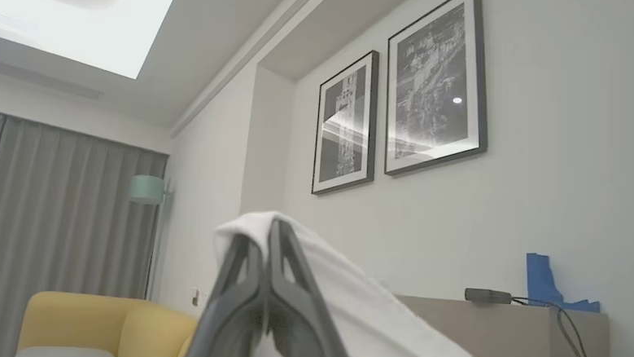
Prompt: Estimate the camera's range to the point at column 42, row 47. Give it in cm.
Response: 261.9 centimeters or so.

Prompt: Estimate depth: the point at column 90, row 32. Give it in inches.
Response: The point at column 90, row 32 sits about 103.2 inches away.

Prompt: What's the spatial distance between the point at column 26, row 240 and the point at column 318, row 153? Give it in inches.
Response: Roughly 105.2 inches in a straight line.

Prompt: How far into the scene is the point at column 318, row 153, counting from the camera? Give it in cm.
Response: Around 211.1 centimeters.

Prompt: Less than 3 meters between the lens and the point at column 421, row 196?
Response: yes

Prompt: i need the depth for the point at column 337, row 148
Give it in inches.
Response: Its depth is about 78.3 inches.

